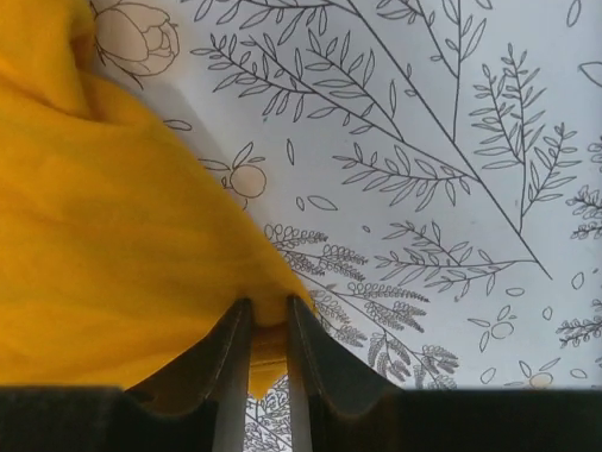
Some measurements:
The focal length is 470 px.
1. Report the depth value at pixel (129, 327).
Approx. 14.8 cm.
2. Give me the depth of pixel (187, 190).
Approx. 12.4 cm.
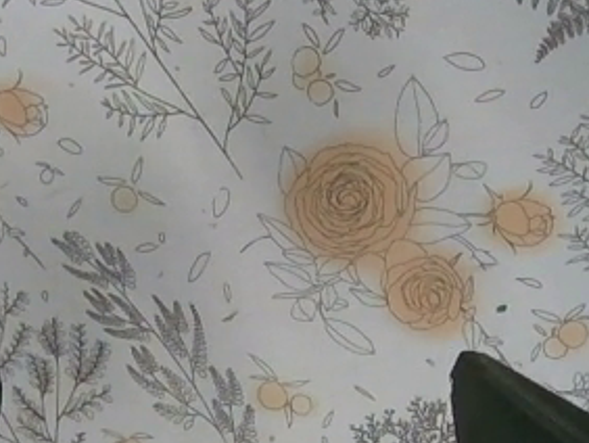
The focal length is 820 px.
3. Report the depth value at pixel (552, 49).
Approx. 26.2 cm.
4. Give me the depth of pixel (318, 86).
Approx. 26.8 cm.
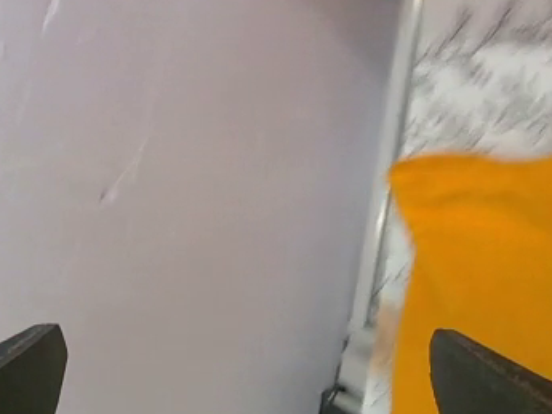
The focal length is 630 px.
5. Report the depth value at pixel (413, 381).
Approx. 28.3 cm.
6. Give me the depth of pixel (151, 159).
Approx. 26.7 cm.
